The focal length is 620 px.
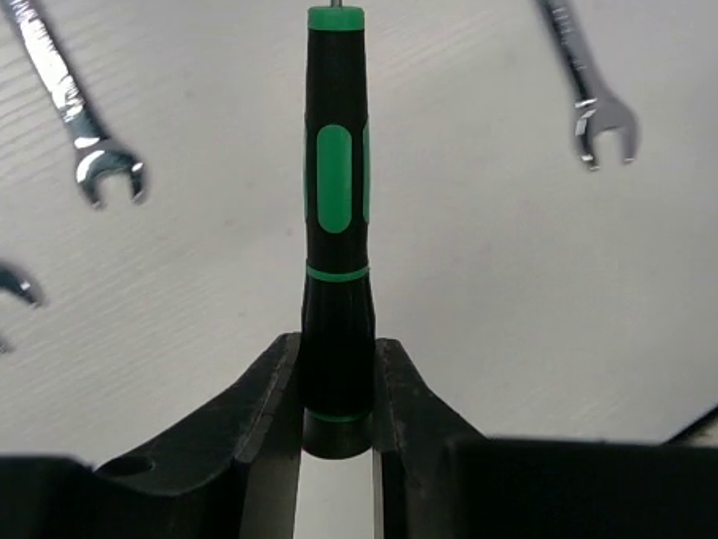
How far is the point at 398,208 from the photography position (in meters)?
0.27

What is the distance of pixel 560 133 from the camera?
0.28m

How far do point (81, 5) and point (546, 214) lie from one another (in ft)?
0.69

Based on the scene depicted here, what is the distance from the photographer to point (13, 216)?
8.94 inches

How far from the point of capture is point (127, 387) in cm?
24.4

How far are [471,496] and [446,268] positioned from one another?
0.24 meters

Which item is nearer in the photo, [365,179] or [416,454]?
[416,454]

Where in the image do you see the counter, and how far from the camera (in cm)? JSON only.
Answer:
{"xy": [412, 287], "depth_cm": 27.2}

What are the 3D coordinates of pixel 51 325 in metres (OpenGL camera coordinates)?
(-0.117, -0.022, -0.234)

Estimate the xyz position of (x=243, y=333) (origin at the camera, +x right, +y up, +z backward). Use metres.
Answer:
(-0.047, -0.026, -0.254)

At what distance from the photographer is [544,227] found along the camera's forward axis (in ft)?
0.94

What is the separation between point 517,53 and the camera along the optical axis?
27.5 centimetres

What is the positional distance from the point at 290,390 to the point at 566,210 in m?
0.21

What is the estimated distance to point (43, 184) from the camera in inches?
9.01

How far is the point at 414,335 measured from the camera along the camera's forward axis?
274mm

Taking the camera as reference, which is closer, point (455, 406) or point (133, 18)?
point (133, 18)

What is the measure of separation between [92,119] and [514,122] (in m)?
0.17

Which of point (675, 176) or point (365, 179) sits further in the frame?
point (675, 176)

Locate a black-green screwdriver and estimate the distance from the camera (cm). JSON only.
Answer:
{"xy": [336, 192], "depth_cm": 11.6}
